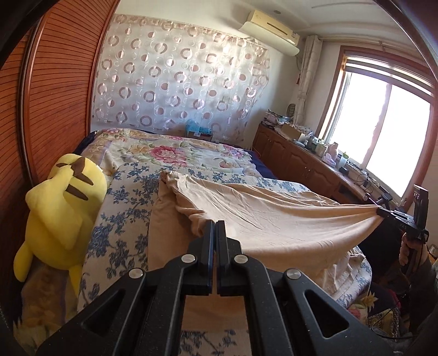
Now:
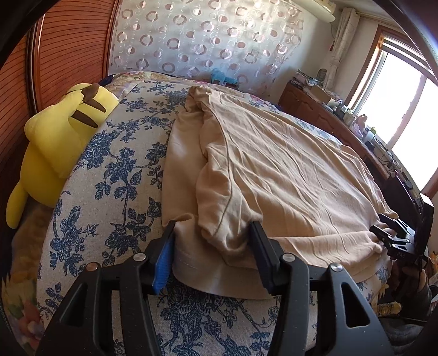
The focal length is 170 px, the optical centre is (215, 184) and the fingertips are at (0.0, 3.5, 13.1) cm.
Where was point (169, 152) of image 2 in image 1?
[150, 243]
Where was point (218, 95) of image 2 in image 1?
[184, 179]
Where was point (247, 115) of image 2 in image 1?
[207, 195]
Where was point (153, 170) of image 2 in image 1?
[141, 257]
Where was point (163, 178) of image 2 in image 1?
[148, 263]
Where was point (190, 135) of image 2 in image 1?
[165, 226]
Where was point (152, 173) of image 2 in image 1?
[141, 259]
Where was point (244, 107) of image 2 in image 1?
[205, 187]
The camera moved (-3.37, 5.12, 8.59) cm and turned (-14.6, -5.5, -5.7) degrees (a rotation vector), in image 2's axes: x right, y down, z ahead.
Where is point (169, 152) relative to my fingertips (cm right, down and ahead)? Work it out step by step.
Same point in image 1: (150, 243)
Lens distortion: too large to triangulate
Depth ≈ 16.4 cm
Right of the camera ≈ -4.7 cm
Down from the camera ≈ -3.2 cm
From the fingertips = (right, down, depth) − fingertips = (-4.7, -3.2, 16.4) − (0.0, 3.5, 13.1) = (-4.7, -6.7, 3.3) cm
Between the fingers? no
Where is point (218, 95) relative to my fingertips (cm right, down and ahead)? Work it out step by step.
Same point in image 1: (184, 179)
Lens distortion: too large to triangulate
Depth ≈ 26.3 cm
Right of the camera ≈ 0.4 cm
Down from the camera ≈ -15.2 cm
From the fingertips = (right, down, depth) − fingertips = (0.4, -15.2, 26.3) − (0.0, 3.5, 13.1) = (0.4, -18.7, 13.2) cm
Between the fingers? no
